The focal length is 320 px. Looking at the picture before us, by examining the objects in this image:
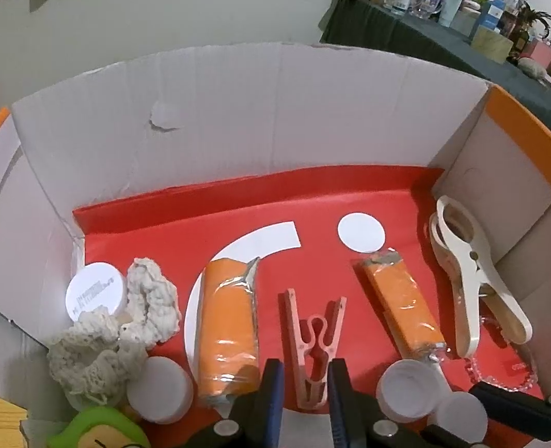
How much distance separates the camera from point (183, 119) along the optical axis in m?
0.14

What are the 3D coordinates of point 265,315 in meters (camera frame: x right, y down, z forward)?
(-0.006, 0.046, 0.154)

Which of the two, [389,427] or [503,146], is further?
[503,146]

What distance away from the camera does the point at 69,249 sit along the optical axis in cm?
15.8

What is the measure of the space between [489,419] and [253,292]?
144 mm

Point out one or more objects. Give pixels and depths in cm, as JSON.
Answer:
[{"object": "pink clothes peg", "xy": [315, 343], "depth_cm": 13.5}, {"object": "cluttered dark-clothed table", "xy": [455, 46], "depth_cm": 49.8}, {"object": "cardboard box", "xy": [222, 100], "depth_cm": 14.2}, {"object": "white jar", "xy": [95, 291], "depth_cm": 14.0}]

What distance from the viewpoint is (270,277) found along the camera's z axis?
169 millimetres

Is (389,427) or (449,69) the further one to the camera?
(449,69)

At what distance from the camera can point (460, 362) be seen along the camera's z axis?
138 mm

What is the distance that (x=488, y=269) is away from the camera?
158 millimetres

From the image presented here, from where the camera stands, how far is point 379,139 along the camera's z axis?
0.18 metres

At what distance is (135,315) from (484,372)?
0.18 meters

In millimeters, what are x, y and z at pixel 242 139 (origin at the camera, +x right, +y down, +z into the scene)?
(-17, -44, 162)

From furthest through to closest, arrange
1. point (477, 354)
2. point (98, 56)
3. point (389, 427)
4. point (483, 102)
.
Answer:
point (98, 56) → point (483, 102) → point (477, 354) → point (389, 427)

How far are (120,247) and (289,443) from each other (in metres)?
0.14

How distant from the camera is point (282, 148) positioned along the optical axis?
0.17 meters

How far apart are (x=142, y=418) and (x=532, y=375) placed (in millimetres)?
215

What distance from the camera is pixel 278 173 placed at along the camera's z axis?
184mm
